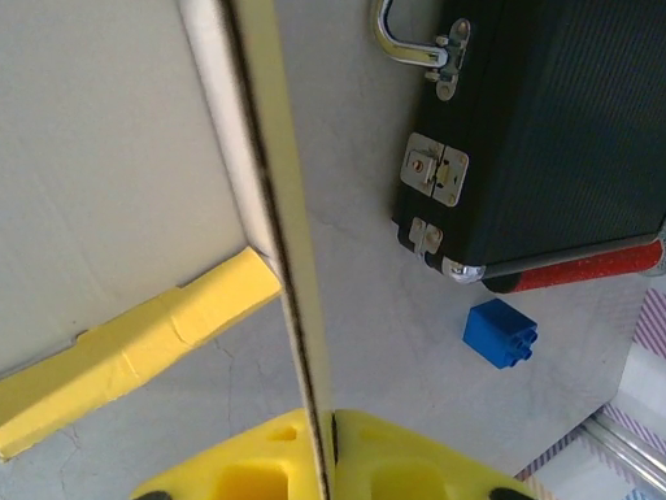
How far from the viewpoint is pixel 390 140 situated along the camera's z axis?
10.66 inches

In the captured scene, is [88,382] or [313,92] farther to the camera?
[313,92]

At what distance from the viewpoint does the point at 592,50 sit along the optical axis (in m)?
0.223

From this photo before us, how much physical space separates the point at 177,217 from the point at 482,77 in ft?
0.483

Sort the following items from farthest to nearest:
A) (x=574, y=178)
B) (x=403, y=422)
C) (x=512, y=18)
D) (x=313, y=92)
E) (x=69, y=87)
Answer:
1. (x=403, y=422)
2. (x=574, y=178)
3. (x=313, y=92)
4. (x=512, y=18)
5. (x=69, y=87)

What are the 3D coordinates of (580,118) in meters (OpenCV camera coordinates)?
(0.117, -0.062, 0.242)

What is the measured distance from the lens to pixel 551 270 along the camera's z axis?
0.353 meters

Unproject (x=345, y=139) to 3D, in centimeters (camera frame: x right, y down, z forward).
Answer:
(0.6, -5.5, 25.5)

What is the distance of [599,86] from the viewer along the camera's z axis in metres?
0.237

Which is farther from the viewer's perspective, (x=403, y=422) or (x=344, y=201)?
(x=403, y=422)

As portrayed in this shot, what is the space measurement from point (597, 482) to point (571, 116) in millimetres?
623

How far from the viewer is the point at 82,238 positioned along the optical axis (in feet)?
0.669

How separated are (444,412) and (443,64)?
31.6 cm

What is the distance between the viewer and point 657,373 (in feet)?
2.034

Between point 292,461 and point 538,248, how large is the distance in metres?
0.236

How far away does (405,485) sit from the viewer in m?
0.072

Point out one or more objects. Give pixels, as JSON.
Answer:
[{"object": "paper box", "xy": [251, 100]}]

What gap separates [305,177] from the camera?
0.252m
